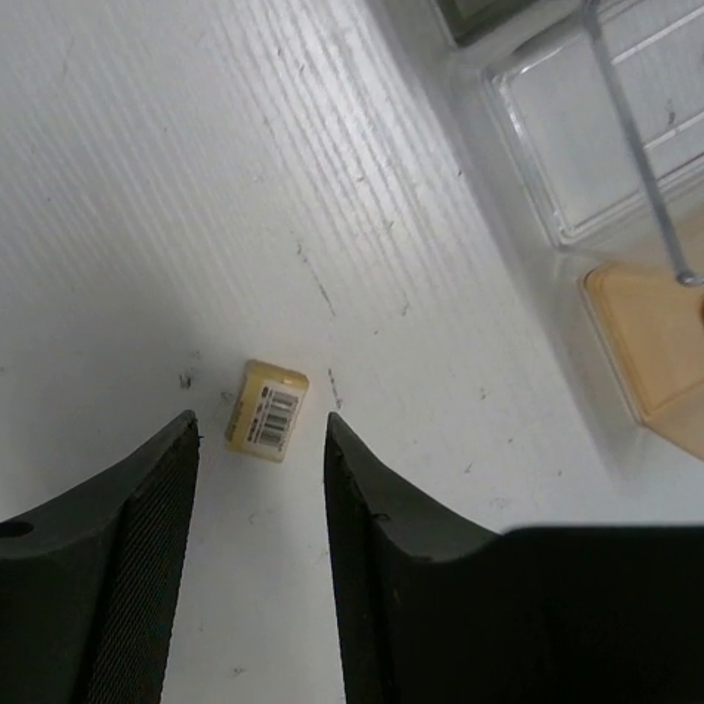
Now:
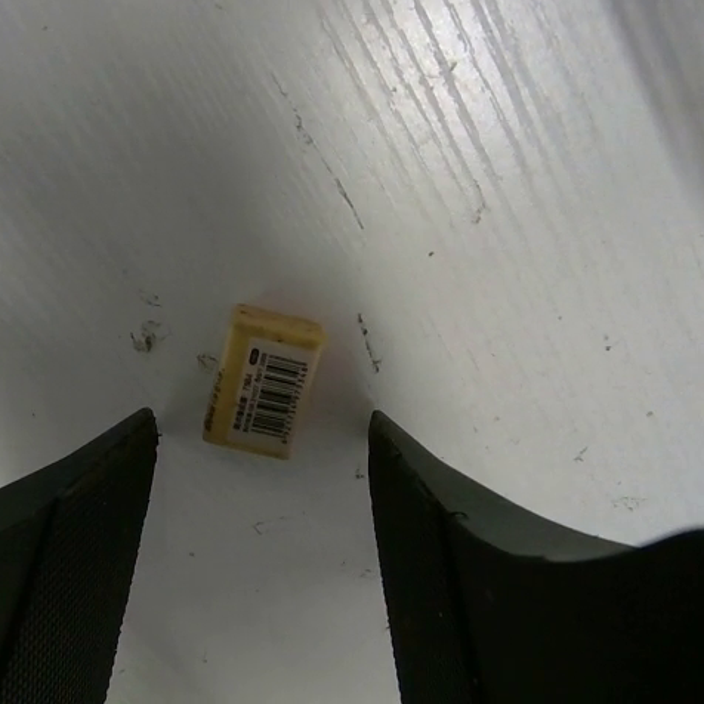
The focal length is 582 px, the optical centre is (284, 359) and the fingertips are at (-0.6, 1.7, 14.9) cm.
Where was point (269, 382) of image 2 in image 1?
[273, 409]
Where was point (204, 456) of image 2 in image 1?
[224, 460]
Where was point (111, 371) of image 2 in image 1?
[161, 401]
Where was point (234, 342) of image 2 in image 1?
[252, 382]
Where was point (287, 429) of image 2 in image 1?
[282, 441]
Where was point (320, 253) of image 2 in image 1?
[307, 329]
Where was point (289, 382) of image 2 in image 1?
[286, 410]
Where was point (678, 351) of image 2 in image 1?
[524, 400]
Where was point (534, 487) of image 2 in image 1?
[440, 490]
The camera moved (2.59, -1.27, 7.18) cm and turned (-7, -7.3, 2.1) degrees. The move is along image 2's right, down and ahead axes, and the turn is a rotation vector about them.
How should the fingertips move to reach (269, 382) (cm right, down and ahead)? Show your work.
In image 1: (273, 409)
Lens distortion: small
With the camera's turn undone = (273, 409) rotated by (7, 7.3, -2.1) degrees = (348, 337)
Parallax in x = 348 − 269 = 79 px
Pixels from centre = 348 − 284 = 64 px
Depth = (focal length × move right − pixels from centre × move ahead) ÷ parallax = (582 × 2.59 − 64 × 7.18) ÷ 79 = (1507.38 − 459.52) ÷ 79 = 1047.86 ÷ 79 = 13.3 cm
Right of the camera = (x − centre x) × depth ÷ focal length = (269 − 284) × 13.3 ÷ 582 = -0.3 cm
Down from the camera = (y − centre y) × depth ÷ focal length = (382 − 359) × 13.3 ÷ 582 = 0.5 cm
From the fingertips = (right, down, depth) − fingertips = (-0.3, 0.5, 13.3) − (-0.6, 1.7, 14.9) = (0.3, -1.2, -1.6) cm
Between the fingers? no
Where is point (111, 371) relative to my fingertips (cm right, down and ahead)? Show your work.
In image 1: (161, 401)
Lens distortion: small
With the camera's turn undone = (161, 401) rotated by (7, 7.3, -2.1) degrees = (237, 333)
Parallax in x = 237 − 111 = 126 px
Pixels from centre = 237 − 284 = -47 px
Depth = (focal length × move right − pixels from centre × move ahead) ÷ parallax = (582 × 2.59 − (-47) × 7.18) ÷ 126 = (1507.38 − (-337.46)) ÷ 126 = 1844.84 ÷ 126 = 14.6 cm
Right of the camera = (x − centre x) × depth ÷ focal length = (111 − 284) × 14.6 ÷ 582 = -4.3 cm
Down from the camera = (y − centre y) × depth ÷ focal length = (371 − 359) × 14.6 ÷ 582 = 0.3 cm
From the fingertips = (right, down, depth) − fingertips = (-4.3, 0.3, 14.6) − (-0.6, 1.7, 14.9) = (-3.7, -1.4, -0.3) cm
Between the fingers? maybe
